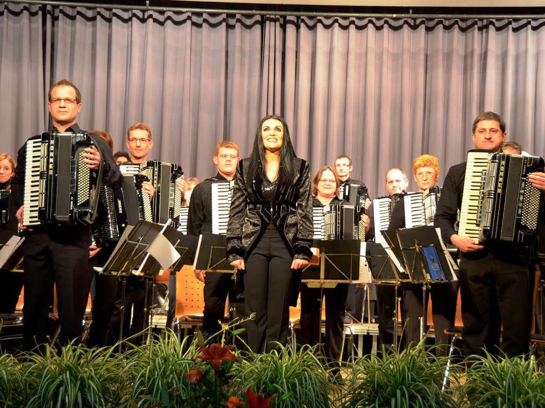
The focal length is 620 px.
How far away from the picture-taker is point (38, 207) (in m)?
4.18

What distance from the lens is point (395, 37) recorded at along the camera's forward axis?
32.7 feet

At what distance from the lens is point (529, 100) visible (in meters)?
9.69

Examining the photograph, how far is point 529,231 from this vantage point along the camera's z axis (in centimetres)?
420

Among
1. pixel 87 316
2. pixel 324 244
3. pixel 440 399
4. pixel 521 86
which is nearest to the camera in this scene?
pixel 440 399

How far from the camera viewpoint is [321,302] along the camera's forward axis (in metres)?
5.43

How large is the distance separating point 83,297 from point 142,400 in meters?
1.69

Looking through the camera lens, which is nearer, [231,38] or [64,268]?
[64,268]

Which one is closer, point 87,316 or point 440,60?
point 87,316

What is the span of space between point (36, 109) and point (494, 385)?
8.63m

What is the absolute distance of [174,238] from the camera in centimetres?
492

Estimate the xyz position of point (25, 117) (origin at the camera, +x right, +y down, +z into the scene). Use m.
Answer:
(-3.87, -1.36, 9.74)

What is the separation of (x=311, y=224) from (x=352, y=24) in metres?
6.59

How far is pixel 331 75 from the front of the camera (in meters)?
9.96

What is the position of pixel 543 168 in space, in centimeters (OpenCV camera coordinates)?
(185, -24, 425)

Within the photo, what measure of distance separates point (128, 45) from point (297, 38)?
2.73m

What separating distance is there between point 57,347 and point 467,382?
3.42 metres

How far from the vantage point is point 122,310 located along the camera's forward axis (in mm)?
5137

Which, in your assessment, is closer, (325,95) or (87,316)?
(87,316)

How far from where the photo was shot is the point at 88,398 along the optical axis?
290 cm

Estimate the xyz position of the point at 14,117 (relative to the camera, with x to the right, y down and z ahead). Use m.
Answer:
(-4.05, -1.36, 9.74)

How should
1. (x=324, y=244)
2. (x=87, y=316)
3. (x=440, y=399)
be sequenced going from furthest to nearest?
(x=87, y=316)
(x=324, y=244)
(x=440, y=399)

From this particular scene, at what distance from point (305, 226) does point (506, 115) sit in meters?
6.67
